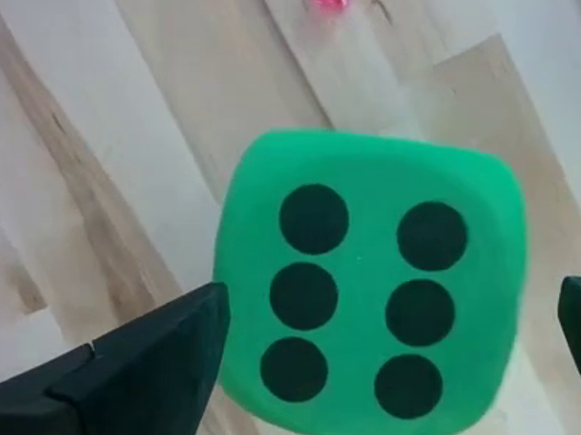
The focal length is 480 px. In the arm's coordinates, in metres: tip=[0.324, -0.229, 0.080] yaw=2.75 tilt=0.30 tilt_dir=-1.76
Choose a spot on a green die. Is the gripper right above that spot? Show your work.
Green die: pixel (371, 258)
Where the gripper would land: (405, 304)
Error right in the picture ≈ -0.009 m
Error up in the picture ≈ 0.010 m
Picture right, in the arm's axes = (cos(yaw), sin(yaw)) = (cos(2.75), sin(2.75)) = (-0.924, 0.382)
Picture up, in the arm's axes = (-sin(yaw), cos(yaw)) = (-0.382, -0.924)
Move = error right · picture right + error up · picture up = -0.009 · (-0.924, 0.382) + 0.010 · (-0.382, -0.924) = (0.004, -0.013) m
Target = tip + move = (0.324, -0.229) + (0.004, -0.013) = (0.328, -0.242) m
Length of the move = √(0.004² + (-0.013)²) = 0.014 m
Lined up (within 0.02 m)? 0.014 < 0.02, so yes
